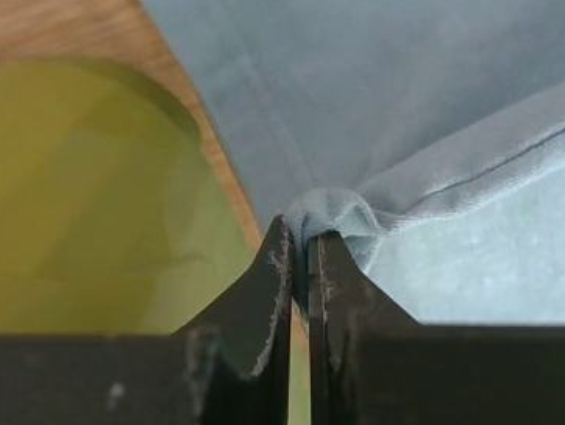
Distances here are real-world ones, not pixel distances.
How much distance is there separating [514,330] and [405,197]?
11.7 cm

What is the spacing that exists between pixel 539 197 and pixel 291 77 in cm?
11.4

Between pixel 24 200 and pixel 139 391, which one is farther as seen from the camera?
pixel 24 200

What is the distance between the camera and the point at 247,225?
0.861ft

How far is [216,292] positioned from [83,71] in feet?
0.290

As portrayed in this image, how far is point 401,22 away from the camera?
0.219 metres

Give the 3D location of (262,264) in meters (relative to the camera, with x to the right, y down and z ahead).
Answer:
(-0.003, 0.009, 0.114)

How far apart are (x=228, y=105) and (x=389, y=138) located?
0.211ft

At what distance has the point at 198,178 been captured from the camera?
0.222 metres

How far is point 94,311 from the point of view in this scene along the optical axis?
0.467 feet

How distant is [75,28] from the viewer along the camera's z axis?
0.230 meters

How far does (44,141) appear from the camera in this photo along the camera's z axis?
0.548 feet

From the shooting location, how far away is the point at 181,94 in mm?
241

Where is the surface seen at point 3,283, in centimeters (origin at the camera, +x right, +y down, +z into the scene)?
(-5.6, 1.4, 12.9)

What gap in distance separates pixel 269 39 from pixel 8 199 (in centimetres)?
11.6

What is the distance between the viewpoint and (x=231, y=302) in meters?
0.095

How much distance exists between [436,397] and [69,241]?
0.427ft

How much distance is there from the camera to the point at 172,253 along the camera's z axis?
0.180 meters

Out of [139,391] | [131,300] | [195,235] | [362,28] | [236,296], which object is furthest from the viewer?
[362,28]

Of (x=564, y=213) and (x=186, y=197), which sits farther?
(x=564, y=213)

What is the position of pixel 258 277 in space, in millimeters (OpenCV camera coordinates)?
(-4, 11, 107)

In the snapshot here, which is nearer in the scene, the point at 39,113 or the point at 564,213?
the point at 39,113

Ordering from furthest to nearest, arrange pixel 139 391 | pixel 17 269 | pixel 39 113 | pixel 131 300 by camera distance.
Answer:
pixel 39 113, pixel 131 300, pixel 17 269, pixel 139 391
